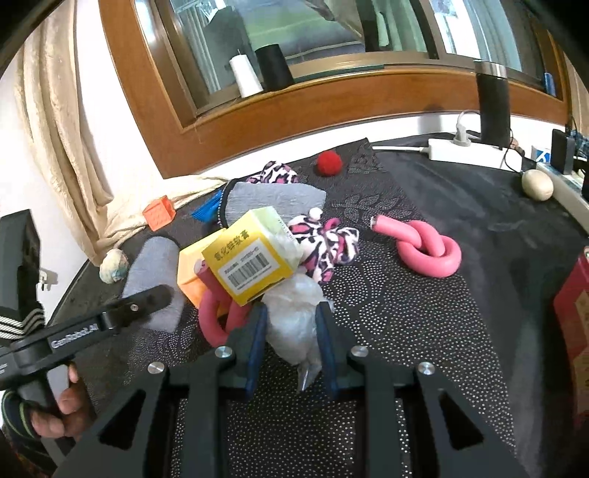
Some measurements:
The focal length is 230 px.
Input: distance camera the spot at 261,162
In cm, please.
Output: About 48.0 cm.
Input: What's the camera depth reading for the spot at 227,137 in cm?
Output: About 43.7 cm.
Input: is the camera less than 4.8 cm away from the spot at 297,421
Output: No.
